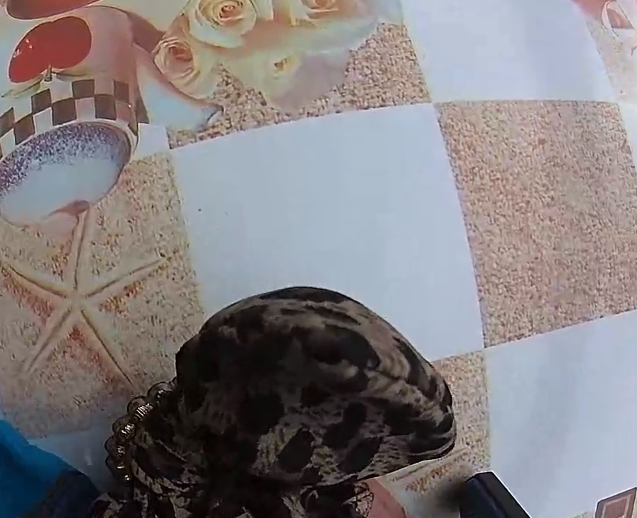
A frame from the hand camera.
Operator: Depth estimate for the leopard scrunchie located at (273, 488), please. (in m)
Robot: About 0.074m.
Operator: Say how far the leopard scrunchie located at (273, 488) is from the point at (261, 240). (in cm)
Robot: About 5.5cm.
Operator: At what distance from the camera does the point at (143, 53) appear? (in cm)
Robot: About 10.0cm.
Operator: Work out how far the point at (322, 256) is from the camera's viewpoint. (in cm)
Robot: About 10.2cm.
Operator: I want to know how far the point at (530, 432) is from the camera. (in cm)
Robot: About 10.5cm.
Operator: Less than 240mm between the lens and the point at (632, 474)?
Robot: Yes.
